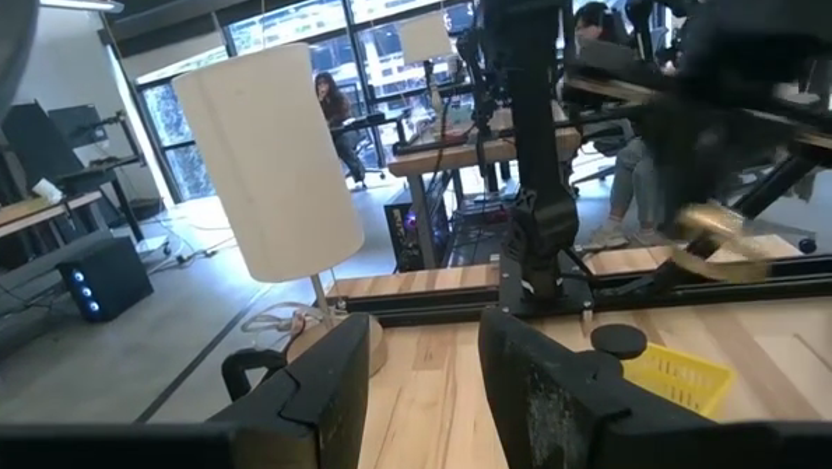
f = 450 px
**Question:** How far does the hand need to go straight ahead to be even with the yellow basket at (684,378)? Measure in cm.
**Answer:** 26.6

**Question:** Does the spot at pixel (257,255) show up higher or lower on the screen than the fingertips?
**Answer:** higher

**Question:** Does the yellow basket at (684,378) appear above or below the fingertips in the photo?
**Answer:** below

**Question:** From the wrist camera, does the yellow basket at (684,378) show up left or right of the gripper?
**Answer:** right

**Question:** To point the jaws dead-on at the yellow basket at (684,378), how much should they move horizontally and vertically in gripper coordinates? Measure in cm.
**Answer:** 27.3 to the right; 20.7 down

